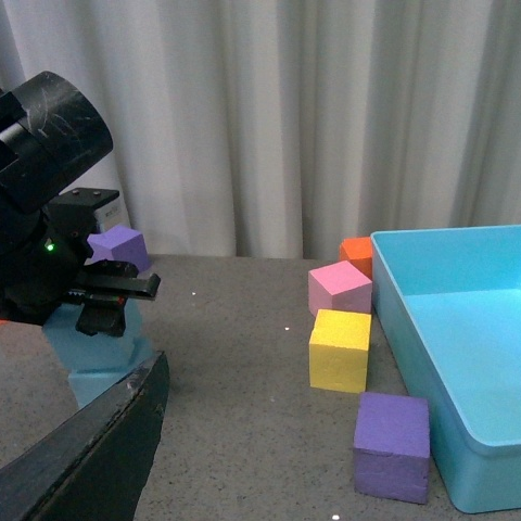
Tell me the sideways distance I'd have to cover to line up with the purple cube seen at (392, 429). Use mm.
right: 64
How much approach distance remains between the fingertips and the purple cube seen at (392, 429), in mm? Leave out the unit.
159
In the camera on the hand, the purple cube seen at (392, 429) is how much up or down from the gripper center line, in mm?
down: 218
